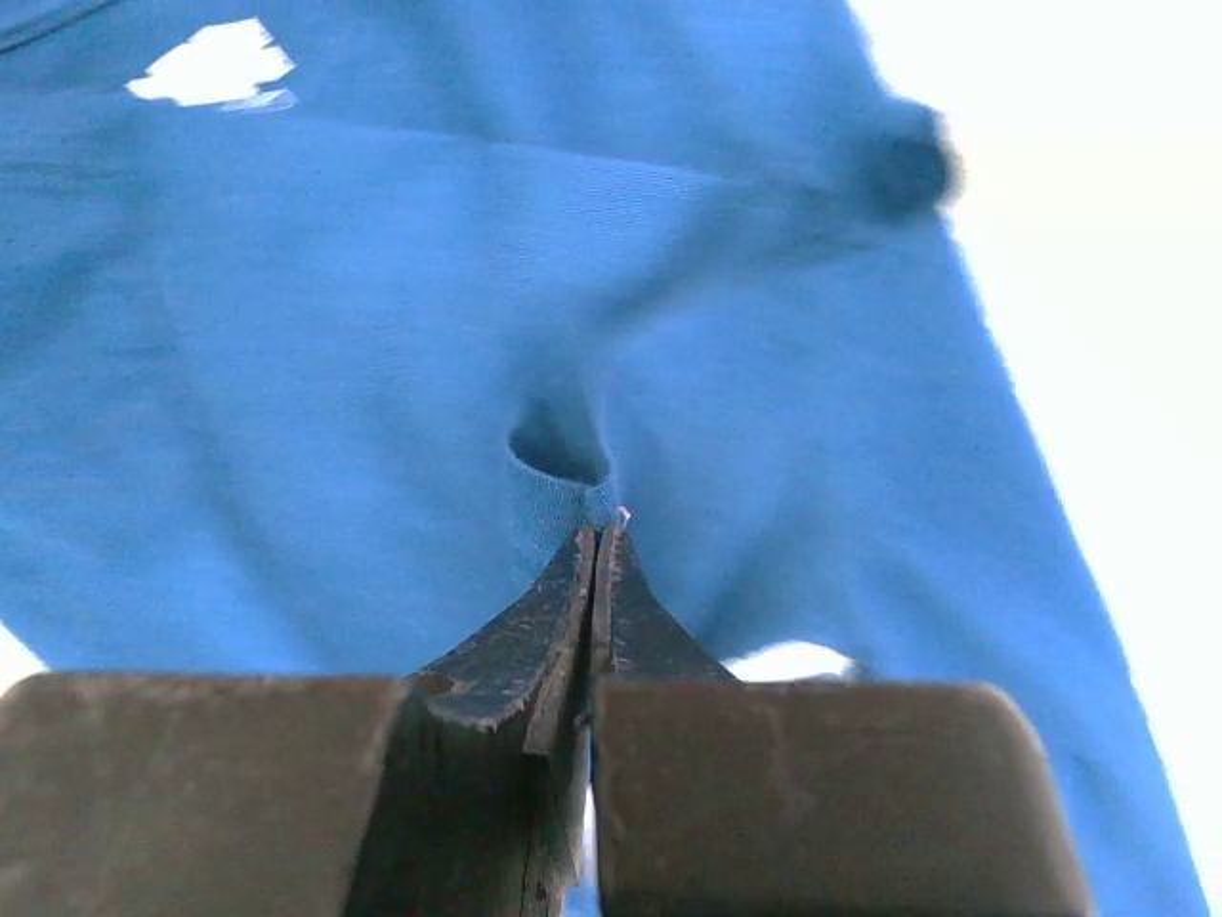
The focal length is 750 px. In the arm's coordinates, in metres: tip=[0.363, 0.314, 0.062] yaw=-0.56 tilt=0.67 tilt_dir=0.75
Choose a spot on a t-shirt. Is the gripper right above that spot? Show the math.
T-shirt: pixel (388, 291)
Where the gripper would land: (585, 516)
Gap right in the image ≈ -0.041 m
Gap up in the image ≈ 0.050 m
Image right, in the arm's axes = (cos(yaw), sin(yaw)) = (cos(-0.56), sin(-0.56)) = (0.847, -0.531)
Image up, in the arm's axes = (-sin(yaw), cos(yaw)) = (0.531, 0.847)
Move = gap right × image right + gap up × image up = -0.041 × (0.847, -0.531) + 0.050 × (0.531, 0.847) = (-0.008, 0.064) m
Target = tip + move = (0.363, 0.314) + (-0.008, 0.064) = (0.355, 0.378) m
Distance to move = √((-0.008)² + 0.064²) = 0.064 m
Lined up (within 0.02 m)? 0.064 ≥ 0.02, so no
